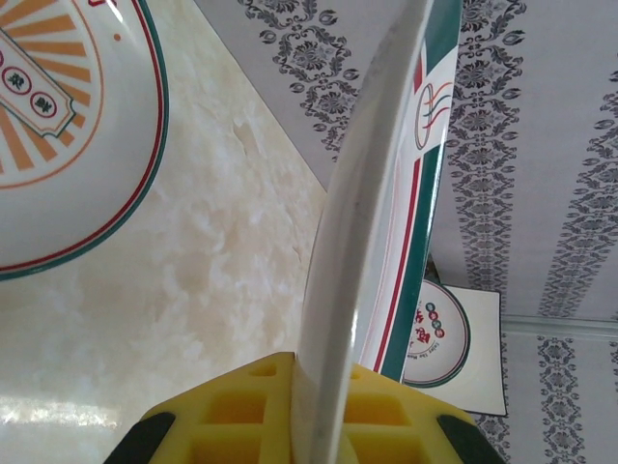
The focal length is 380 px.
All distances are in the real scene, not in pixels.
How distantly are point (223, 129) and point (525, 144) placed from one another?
0.308 m

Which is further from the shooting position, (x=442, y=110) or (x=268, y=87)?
(x=268, y=87)

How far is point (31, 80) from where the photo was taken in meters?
0.194

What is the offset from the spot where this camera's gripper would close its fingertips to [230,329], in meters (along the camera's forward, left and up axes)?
(0.245, 0.065, -0.049)

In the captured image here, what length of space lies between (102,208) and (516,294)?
2.637 feet

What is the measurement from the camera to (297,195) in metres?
0.461

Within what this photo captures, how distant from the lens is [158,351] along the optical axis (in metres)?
0.266

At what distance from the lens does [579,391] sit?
2.632 ft

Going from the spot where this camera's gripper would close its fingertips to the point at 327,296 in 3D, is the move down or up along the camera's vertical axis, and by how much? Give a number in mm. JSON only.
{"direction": "up", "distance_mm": 25}

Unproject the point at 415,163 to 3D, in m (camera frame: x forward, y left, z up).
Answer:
(0.168, -0.050, 0.032)

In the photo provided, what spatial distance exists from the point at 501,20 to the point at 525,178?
0.719 ft

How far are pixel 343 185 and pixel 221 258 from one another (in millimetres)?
275

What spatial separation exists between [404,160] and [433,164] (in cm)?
1.9

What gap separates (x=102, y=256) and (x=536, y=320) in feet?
3.106

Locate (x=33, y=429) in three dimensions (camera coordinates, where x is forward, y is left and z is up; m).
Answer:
(0.192, 0.138, -0.099)

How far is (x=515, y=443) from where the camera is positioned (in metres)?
0.812

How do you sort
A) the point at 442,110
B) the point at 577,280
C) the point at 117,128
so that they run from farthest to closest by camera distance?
1. the point at 577,280
2. the point at 117,128
3. the point at 442,110

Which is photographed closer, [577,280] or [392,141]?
[392,141]

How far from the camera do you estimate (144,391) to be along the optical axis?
0.832ft

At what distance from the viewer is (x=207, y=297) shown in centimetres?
31.3

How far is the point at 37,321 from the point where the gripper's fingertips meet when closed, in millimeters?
172

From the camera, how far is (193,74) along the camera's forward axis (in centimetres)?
30.3

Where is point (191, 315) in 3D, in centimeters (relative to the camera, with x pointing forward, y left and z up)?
(29.6, 8.7, -6.3)

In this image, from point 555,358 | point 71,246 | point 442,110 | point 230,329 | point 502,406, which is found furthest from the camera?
point 555,358

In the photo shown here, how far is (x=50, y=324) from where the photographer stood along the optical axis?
0.659ft

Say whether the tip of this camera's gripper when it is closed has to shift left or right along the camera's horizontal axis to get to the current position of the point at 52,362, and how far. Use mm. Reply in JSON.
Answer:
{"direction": "left", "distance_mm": 135}

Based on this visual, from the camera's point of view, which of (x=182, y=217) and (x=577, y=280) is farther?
(x=577, y=280)
